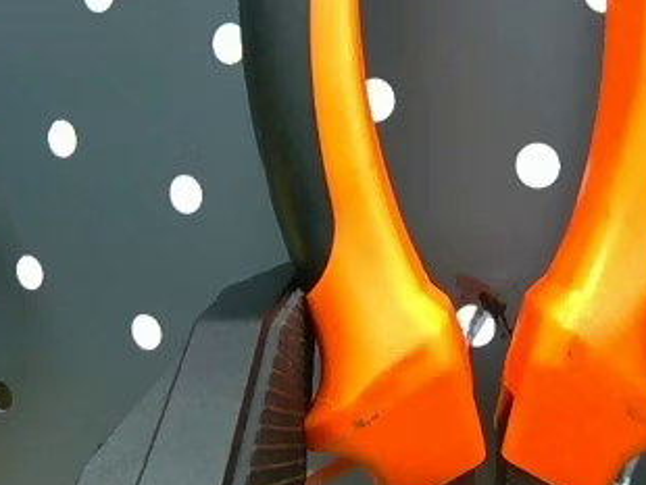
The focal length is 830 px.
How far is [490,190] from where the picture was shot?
0.352 ft

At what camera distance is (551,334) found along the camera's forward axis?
0.082 metres

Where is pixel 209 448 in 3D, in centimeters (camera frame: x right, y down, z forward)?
(-0.9, 1.7, 6.8)

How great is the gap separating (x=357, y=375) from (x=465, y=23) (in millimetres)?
50

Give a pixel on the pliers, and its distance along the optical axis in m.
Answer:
(628,128), 0.081 m

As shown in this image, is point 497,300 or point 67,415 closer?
point 497,300

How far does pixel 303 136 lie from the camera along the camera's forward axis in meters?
0.082

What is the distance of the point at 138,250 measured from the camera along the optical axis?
129 mm

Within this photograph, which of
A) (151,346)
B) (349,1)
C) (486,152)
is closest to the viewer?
(349,1)

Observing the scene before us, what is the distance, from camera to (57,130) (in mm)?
132

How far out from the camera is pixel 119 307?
5.21 inches

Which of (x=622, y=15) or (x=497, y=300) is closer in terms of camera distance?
(x=622, y=15)

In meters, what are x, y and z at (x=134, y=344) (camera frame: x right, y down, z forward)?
(-0.029, 0.016, 0.132)

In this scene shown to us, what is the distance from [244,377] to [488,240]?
1.84 inches

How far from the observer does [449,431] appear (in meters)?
0.086

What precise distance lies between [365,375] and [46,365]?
7.5cm

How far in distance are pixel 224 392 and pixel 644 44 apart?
0.053m

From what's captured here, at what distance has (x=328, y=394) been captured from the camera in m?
0.086
